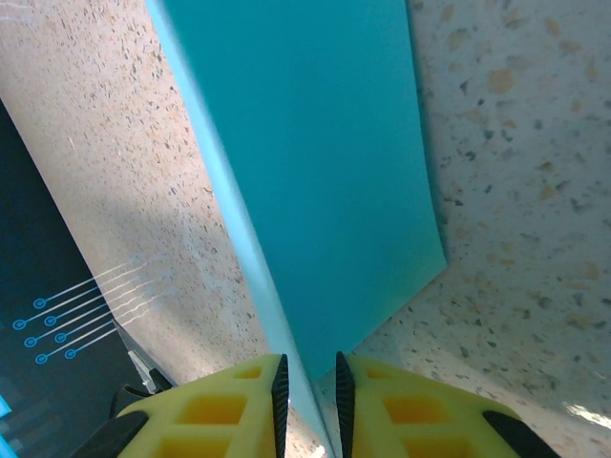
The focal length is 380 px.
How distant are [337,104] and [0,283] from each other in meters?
0.734

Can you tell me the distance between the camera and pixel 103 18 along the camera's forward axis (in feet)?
0.541

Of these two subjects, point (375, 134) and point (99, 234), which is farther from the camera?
point (99, 234)

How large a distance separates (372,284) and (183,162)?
0.118 meters

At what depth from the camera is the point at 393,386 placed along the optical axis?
0.071m

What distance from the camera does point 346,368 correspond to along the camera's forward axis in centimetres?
8.0

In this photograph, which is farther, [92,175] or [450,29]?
[92,175]

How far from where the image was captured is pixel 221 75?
0.056 m

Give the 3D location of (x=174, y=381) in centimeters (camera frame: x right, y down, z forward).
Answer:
(-16.9, 19.0, 47.4)

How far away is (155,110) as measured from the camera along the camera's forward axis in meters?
0.166

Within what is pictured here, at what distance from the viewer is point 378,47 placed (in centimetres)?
6.7

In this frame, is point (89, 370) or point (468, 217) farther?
point (89, 370)

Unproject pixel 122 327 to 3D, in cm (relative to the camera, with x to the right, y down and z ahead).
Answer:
(-32.1, 16.5, 64.6)

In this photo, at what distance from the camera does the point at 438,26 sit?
0.213 feet

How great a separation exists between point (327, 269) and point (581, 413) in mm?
61

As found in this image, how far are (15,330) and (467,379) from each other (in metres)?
0.751

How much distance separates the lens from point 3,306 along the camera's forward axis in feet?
1.973
